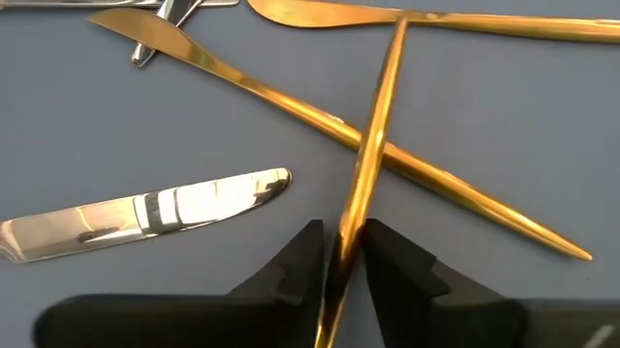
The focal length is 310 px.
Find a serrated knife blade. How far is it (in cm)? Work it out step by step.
Pixel: (107, 223)
Opposite edges: (142, 194), (150, 237)
Size in the image = sqrt((150 - 142)^2 + (237 - 194)^2) = 44 px
True size: about 1.6 cm
Distance = focal length * true size / size in the image = 310 * 1.6 / 44 = 11.3 cm
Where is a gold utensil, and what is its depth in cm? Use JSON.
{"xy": [132, 22], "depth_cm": 13.3}
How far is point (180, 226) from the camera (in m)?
0.110
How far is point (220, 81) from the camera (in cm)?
12.7
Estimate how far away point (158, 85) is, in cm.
12.7
